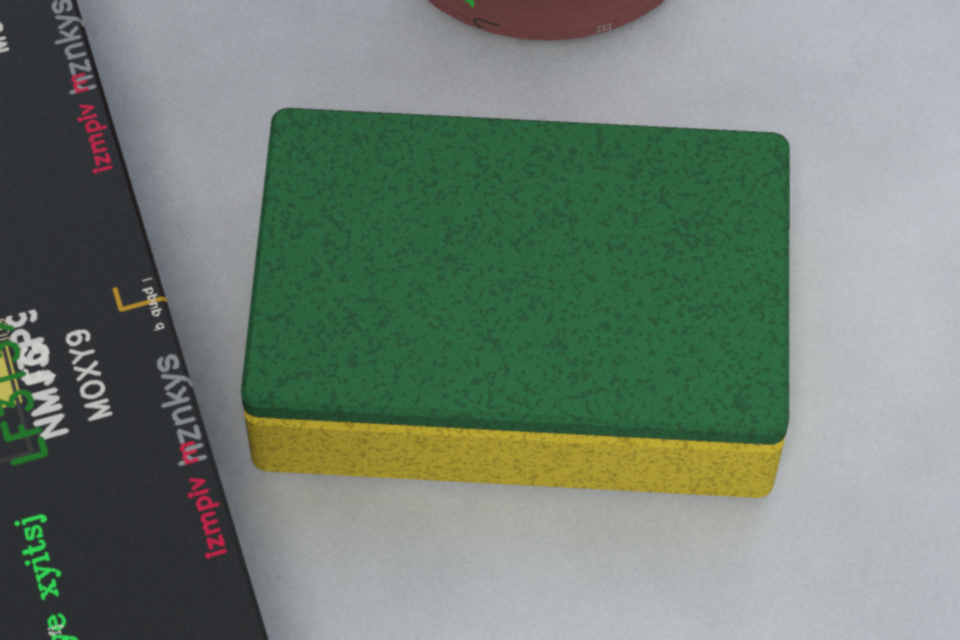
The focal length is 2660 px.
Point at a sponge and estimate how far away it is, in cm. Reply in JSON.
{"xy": [521, 303], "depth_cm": 46.5}
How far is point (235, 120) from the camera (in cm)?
51.7
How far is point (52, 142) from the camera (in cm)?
44.4
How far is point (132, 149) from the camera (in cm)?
51.3
